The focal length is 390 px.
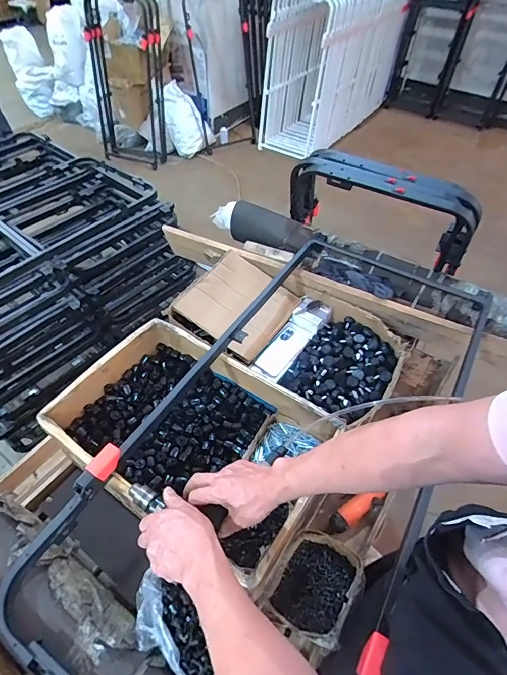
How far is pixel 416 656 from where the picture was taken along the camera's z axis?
1.240 ft

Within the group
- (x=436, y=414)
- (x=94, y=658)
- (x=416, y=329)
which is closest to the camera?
(x=436, y=414)

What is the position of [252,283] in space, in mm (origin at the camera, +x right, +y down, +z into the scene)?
(-2, -152, 1091)

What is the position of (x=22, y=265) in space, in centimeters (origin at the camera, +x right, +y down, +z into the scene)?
(-73.0, -22.8, 123.4)

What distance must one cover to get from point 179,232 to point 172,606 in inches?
37.27

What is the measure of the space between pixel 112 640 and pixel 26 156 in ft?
7.329

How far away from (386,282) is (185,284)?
1071mm

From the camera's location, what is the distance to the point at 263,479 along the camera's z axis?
0.592 m

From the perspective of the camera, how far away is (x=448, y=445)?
0.418 metres

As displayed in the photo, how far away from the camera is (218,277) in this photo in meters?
1.094

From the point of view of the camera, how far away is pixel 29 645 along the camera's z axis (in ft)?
1.675

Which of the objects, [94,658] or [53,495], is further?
[53,495]

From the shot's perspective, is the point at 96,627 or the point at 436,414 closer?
the point at 436,414

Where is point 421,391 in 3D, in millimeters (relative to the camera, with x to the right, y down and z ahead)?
(470, 150, 1089)

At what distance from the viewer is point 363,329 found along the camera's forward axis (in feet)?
3.326

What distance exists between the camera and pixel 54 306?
4.386 feet

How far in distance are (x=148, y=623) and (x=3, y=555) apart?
24.8 centimetres

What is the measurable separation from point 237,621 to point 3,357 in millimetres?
1226

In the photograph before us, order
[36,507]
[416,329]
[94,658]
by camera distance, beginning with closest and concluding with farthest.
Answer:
[94,658], [36,507], [416,329]

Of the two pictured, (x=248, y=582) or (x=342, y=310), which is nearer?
(x=248, y=582)

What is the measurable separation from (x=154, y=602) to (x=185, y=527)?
0.138 meters

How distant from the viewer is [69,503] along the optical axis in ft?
2.028

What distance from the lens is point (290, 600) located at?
0.711 metres
